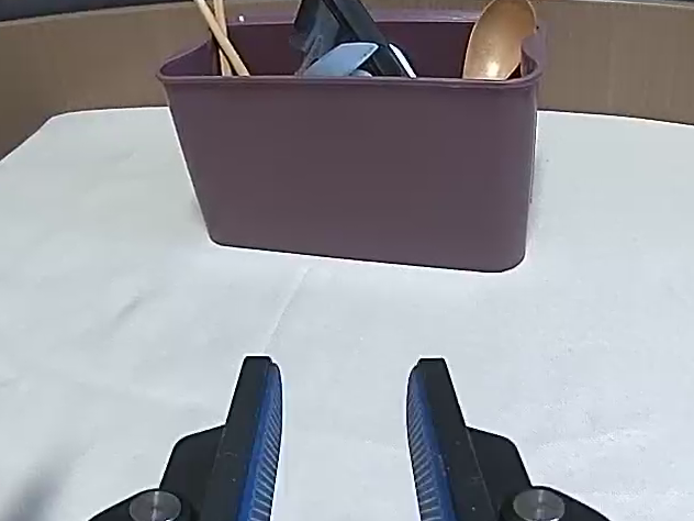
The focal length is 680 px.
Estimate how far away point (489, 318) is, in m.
0.307
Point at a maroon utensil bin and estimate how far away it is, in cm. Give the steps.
Location: (371, 169)
Opposite edges: (172, 117), (534, 149)
Size in pixels = √((534 - 172)² + (149 - 117)²) = 363 px
True size ≈ 18.0 cm
Depth = focal length × true size / size in pixels = 680 × 18.0 / 363 = 33.7 cm
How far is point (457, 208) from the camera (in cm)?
31.7
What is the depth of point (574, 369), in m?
0.272
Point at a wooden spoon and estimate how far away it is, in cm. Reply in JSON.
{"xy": [505, 25], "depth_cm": 32.7}
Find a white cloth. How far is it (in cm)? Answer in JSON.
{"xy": [670, 358], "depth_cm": 26.6}
